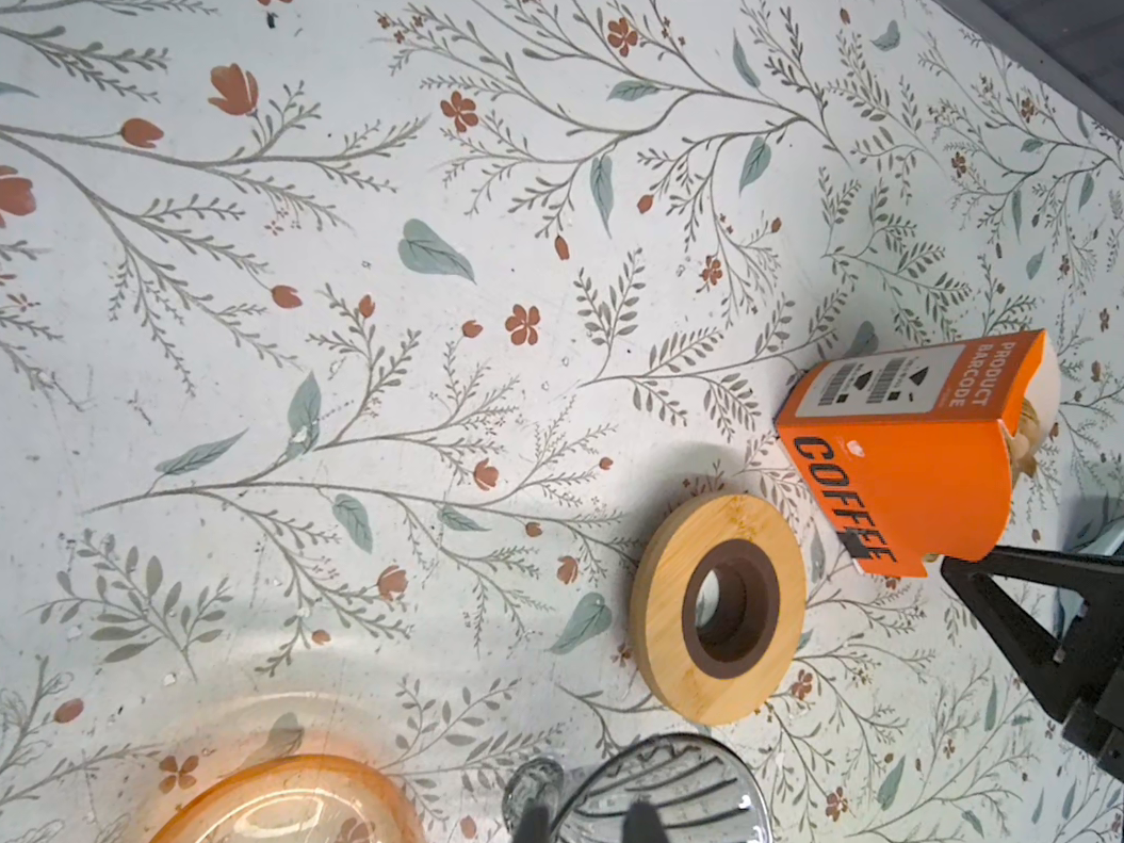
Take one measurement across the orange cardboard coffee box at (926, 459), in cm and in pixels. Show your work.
Real size ≈ 9.6 cm
Endpoints: (909, 348), (941, 555)
Size in pixels = √((941 − 909)² + (555 − 348)²) = 209 px
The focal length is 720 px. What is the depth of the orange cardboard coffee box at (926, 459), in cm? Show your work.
Depth = focal length × real size / size in pixels = 720 × 9.6 / 209 = 33.1 cm
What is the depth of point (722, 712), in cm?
33.0
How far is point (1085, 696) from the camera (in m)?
0.298
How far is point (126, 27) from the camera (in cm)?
22.5
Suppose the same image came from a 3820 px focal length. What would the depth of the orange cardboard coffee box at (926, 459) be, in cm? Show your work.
Depth = focal length × real size / size in pixels = 3820 × 9.6 / 209 = 175.5 cm
